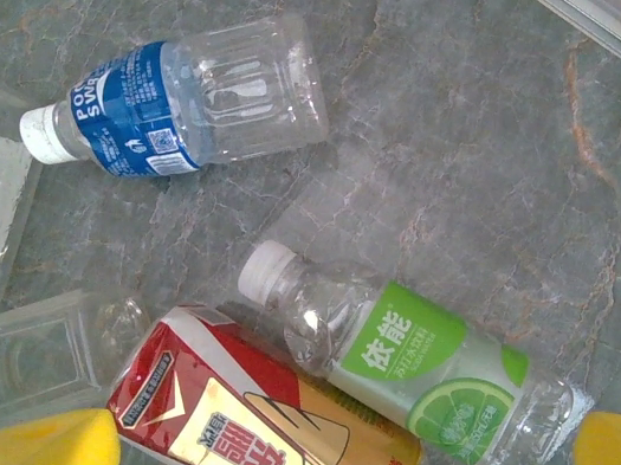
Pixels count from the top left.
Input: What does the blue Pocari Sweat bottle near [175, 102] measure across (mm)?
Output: The blue Pocari Sweat bottle near [175, 102] is approximately 65 millimeters in width.
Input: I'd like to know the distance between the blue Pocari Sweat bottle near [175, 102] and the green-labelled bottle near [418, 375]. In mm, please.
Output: The blue Pocari Sweat bottle near [175, 102] and the green-labelled bottle near [418, 375] are 173 millimeters apart.
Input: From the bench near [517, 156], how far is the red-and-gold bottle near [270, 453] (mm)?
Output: A string stretched from the bench to the red-and-gold bottle near [270, 453] would measure 202 millimeters.
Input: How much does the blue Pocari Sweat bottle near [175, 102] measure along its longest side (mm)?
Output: The span of the blue Pocari Sweat bottle near [175, 102] along its longest direction is 162 millimeters.
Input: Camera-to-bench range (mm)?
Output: The bench appears at a camera distance of 261 millimeters.
